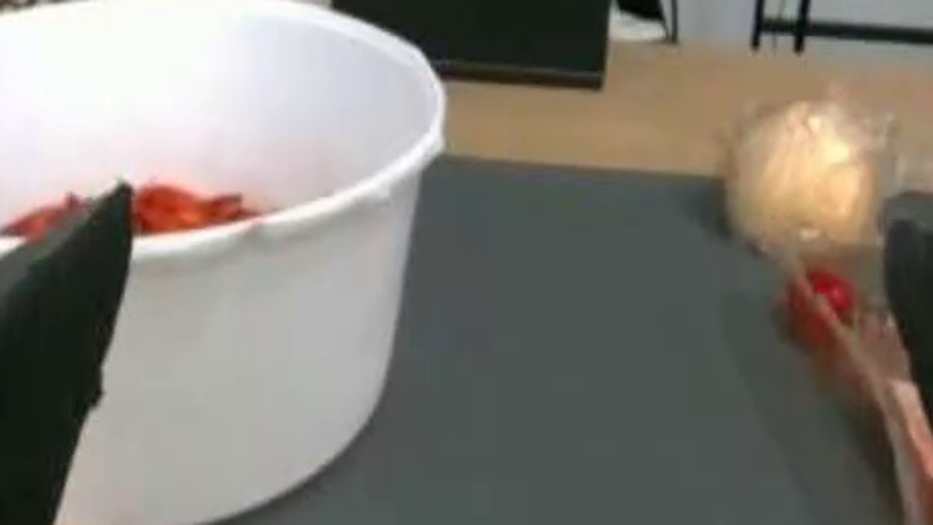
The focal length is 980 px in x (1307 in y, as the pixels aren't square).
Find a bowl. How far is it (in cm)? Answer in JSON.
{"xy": [246, 369], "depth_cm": 31.1}
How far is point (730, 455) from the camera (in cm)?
38.0
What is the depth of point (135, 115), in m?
0.469
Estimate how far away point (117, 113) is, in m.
0.467
